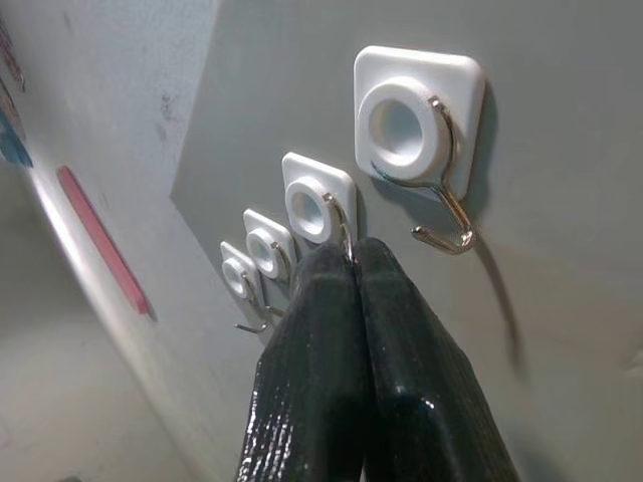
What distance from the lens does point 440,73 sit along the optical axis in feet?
0.361

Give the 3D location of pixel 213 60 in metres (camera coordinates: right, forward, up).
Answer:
(-0.054, 0.206, 0.090)

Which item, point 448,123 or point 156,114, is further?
point 156,114

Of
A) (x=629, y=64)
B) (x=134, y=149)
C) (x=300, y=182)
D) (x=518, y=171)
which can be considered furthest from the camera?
(x=134, y=149)

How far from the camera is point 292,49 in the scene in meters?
0.155

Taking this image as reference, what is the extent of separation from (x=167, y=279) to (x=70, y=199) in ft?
1.169

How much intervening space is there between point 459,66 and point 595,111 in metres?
0.034

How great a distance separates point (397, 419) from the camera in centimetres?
5.7

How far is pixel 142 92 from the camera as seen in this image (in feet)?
0.988

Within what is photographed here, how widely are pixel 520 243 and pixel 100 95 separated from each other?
399 mm

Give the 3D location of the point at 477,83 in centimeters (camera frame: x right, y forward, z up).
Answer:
(4.0, 10.5, 4.0)

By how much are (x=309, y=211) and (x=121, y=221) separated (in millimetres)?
460

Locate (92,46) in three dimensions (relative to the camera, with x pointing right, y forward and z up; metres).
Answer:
(-0.193, 0.347, 0.163)

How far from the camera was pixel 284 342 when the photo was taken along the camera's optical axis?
6.4 cm

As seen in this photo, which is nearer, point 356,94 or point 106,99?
point 356,94

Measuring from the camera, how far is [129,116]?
34.5 cm

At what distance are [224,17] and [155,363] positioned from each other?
84.6 cm

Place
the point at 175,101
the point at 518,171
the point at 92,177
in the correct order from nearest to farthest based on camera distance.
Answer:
the point at 518,171
the point at 175,101
the point at 92,177

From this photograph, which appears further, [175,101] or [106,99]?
[106,99]

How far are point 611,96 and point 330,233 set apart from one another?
10.7 centimetres

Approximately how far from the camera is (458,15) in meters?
0.104

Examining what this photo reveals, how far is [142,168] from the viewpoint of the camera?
0.376 metres

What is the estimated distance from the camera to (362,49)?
0.429 ft
